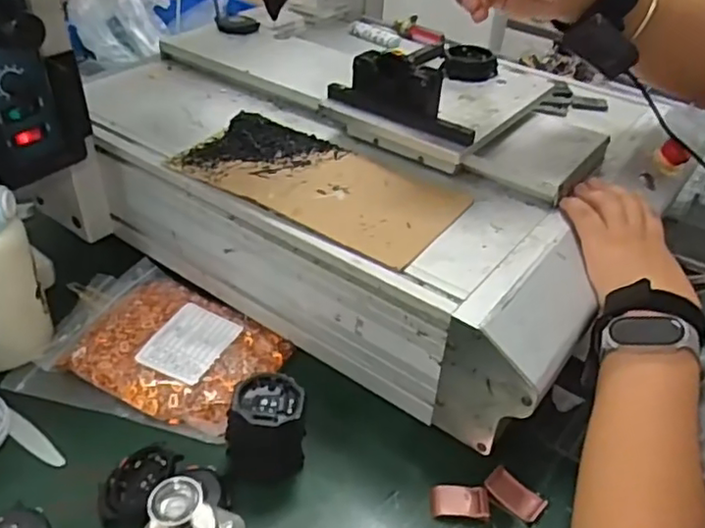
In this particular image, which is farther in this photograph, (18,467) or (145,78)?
(145,78)

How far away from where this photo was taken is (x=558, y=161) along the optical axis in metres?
0.546

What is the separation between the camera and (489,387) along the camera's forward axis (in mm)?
430

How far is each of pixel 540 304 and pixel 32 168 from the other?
0.423 metres

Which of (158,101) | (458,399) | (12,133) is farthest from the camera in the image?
(158,101)

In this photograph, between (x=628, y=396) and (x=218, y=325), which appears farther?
(x=218, y=325)

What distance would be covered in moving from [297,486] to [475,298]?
19.7 centimetres

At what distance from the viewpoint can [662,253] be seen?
1.619 feet

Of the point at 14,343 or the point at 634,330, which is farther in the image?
the point at 14,343

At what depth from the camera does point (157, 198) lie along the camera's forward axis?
0.582 metres

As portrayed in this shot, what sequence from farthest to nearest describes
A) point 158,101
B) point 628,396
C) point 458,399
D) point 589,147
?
1. point 158,101
2. point 589,147
3. point 458,399
4. point 628,396

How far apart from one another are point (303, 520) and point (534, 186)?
1.062 feet

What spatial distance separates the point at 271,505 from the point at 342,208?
23.2cm

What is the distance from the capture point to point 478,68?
64.4 cm

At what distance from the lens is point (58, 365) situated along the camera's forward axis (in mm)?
551

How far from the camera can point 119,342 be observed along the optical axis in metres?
0.545

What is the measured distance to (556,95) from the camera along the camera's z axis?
0.705 meters

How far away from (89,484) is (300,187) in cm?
27.8

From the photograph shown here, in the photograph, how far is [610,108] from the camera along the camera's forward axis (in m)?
0.691

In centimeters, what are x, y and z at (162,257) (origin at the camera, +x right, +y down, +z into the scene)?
(-19.4, -0.7, 64.1)

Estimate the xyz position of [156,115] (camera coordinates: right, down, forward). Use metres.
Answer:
(-0.199, -0.151, 0.638)

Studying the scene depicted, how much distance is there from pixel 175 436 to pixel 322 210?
21.6 cm

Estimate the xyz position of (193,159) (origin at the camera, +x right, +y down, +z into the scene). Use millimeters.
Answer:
(-140, -93, 557)
